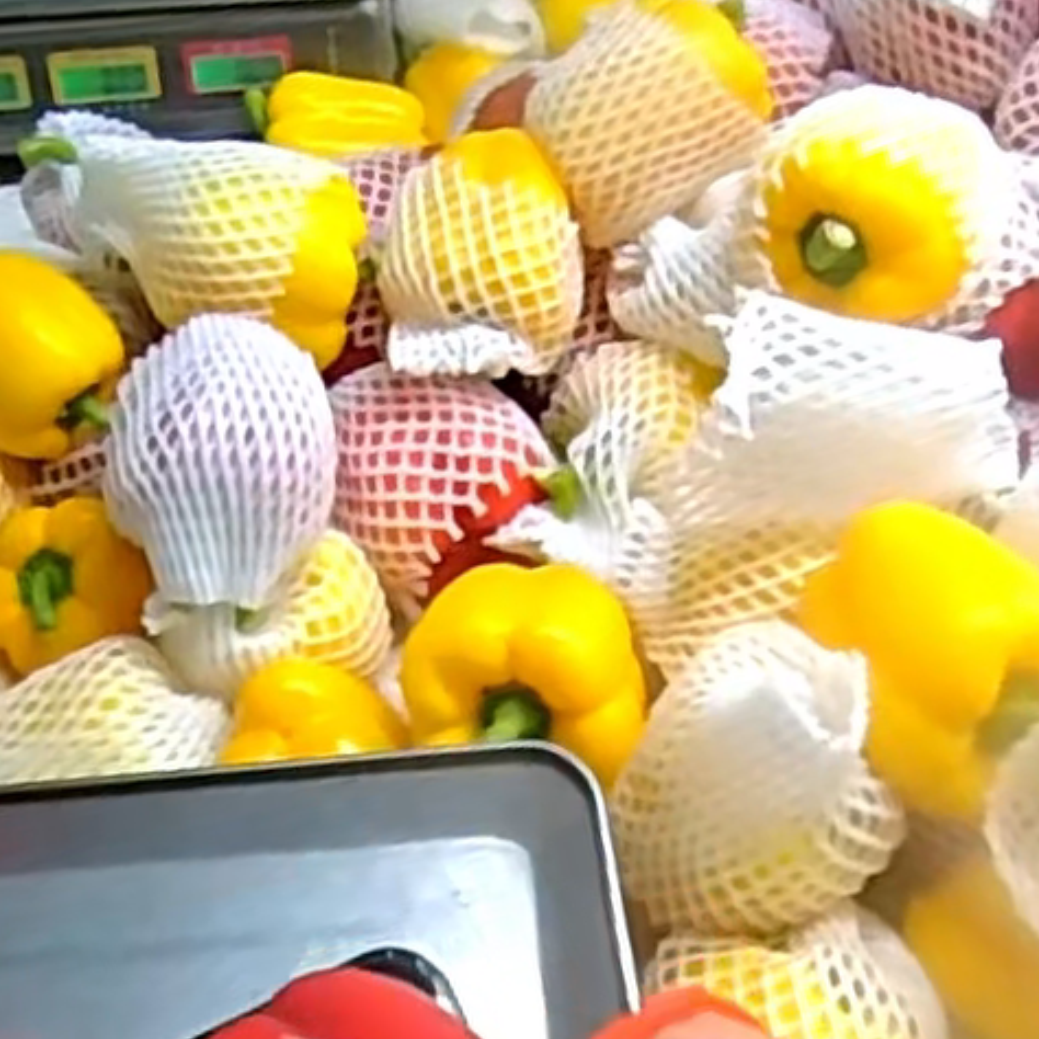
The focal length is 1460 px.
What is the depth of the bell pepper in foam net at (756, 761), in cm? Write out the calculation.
Edge pixels: (756, 623), (756, 938)
Real span ~ 10.3 cm
Span in the image = 938 - 623 = 315 px
Depth = focal length * real span / span in the image = 1460 * 10.3 / 315 = 47.7 cm
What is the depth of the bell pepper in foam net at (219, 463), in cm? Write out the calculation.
Edge pixels: (231, 314), (233, 611)
Real span ~ 11.6 cm
Span in the image = sqrt((233 - 231)**2 + (611 - 314)**2) = 297 px
Depth = focal length * real span / span in the image = 1460 * 11.6 / 297 = 57.0 cm
